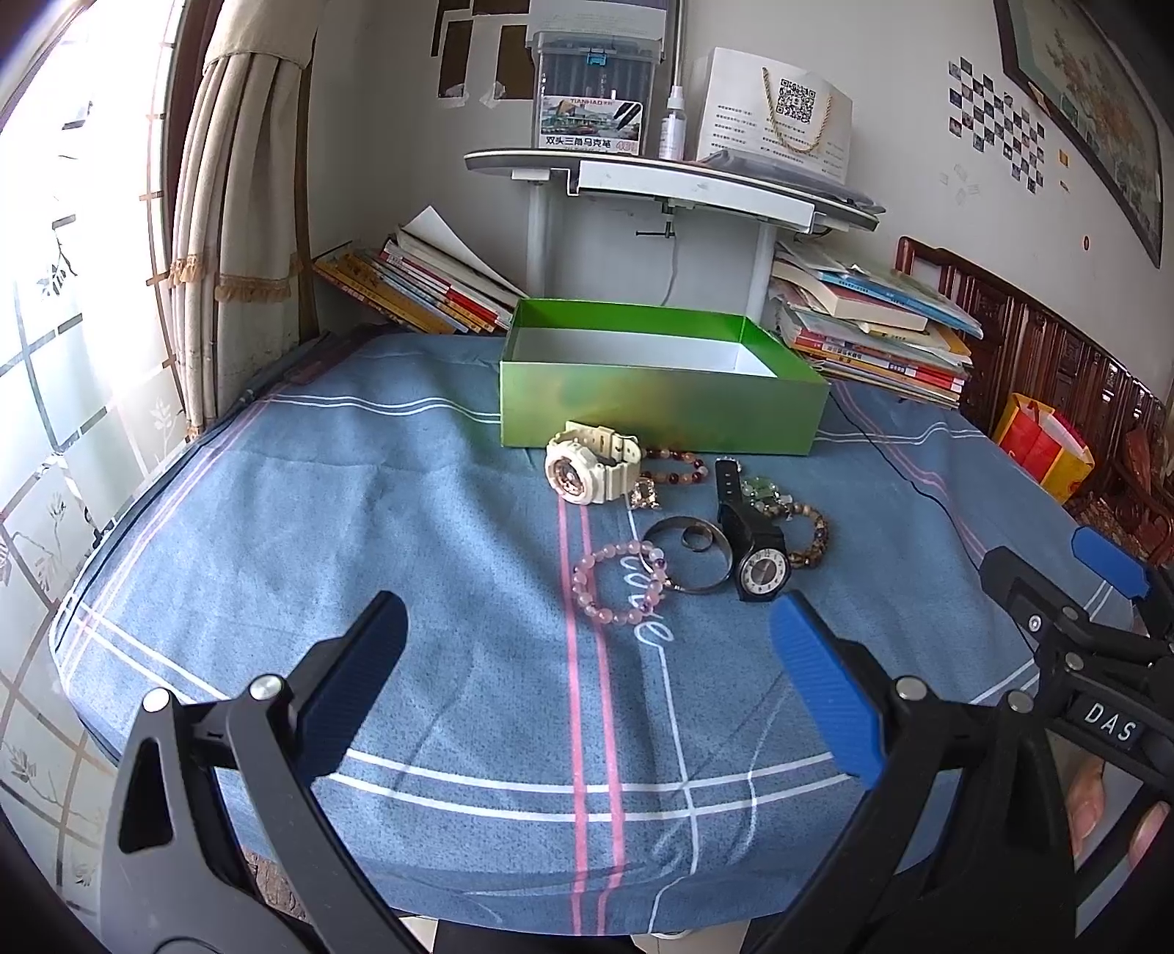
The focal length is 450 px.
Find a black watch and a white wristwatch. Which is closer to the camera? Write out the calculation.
Black watch: pixel (760, 548), depth: about 23.1 cm
White wristwatch: pixel (580, 478), depth: about 29.4 cm
Comparison: 23.1 < 29.4
Closer: black watch
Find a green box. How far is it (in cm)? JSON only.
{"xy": [682, 379], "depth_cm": 32.8}
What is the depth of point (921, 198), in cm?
57.7
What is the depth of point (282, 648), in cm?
18.1
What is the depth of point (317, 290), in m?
0.49
